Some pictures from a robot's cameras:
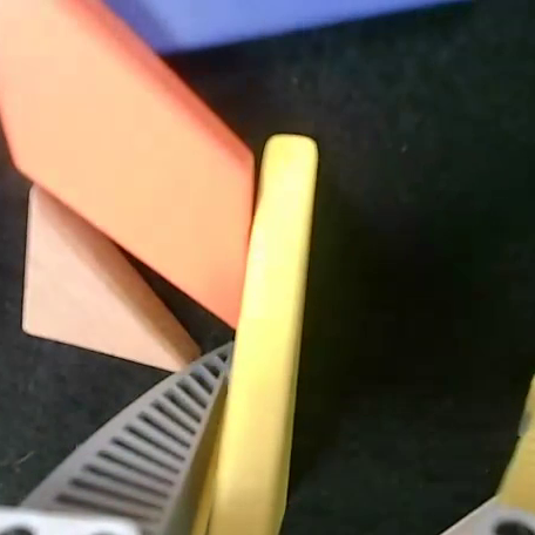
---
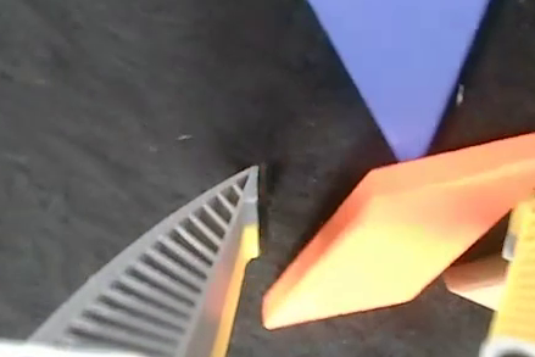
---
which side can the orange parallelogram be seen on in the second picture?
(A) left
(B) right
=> B
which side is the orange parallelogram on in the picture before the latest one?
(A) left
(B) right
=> A
